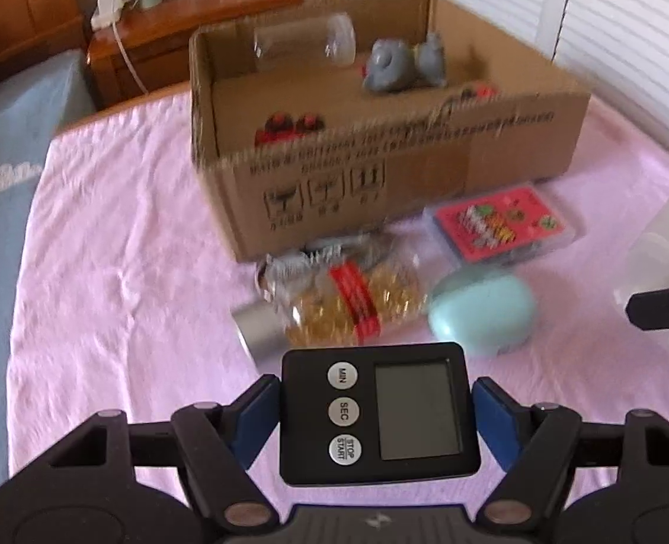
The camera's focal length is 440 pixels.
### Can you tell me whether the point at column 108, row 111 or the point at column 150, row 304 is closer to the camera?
point at column 150, row 304

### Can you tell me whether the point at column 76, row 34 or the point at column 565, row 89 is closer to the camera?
point at column 565, row 89

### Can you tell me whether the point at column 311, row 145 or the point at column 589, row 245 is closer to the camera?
point at column 311, row 145

